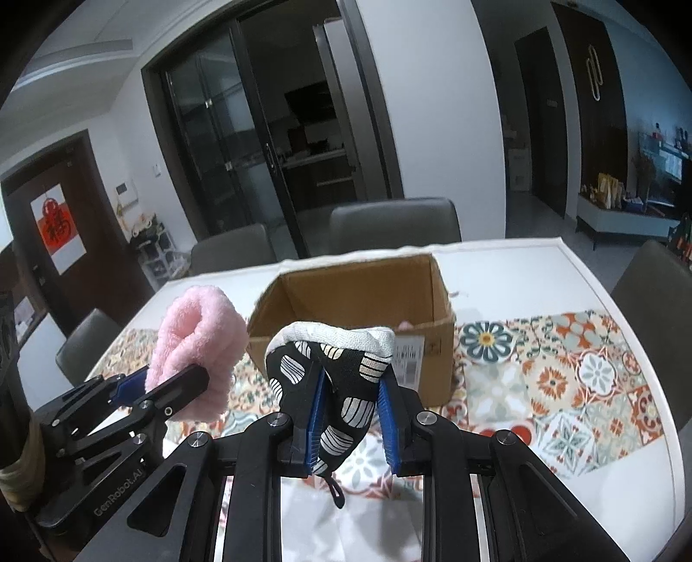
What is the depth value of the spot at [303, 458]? 6.3 cm.
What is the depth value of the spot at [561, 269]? 45.6 cm.
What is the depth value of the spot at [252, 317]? 31.5 cm.
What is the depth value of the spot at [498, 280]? 48.4 cm.
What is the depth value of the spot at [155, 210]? 166.1 cm.
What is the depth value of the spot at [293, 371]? 13.1 cm.
